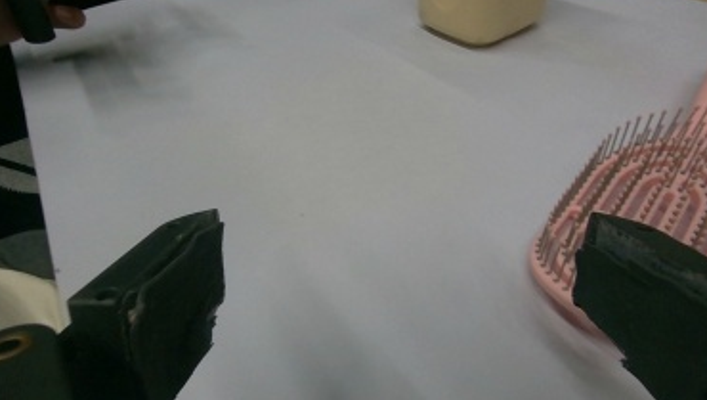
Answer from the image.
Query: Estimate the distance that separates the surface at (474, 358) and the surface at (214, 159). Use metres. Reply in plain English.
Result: The distance from the surface at (474, 358) to the surface at (214, 159) is 0.185 metres.
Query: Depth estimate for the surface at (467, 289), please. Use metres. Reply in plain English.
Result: The photo places the surface at (467, 289) at a depth of 0.173 metres.
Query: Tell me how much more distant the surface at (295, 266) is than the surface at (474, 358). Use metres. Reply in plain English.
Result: From the viewpoint, the surface at (295, 266) is farther than the surface at (474, 358) by approximately 0.038 metres.
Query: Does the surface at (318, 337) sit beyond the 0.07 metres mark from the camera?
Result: Yep
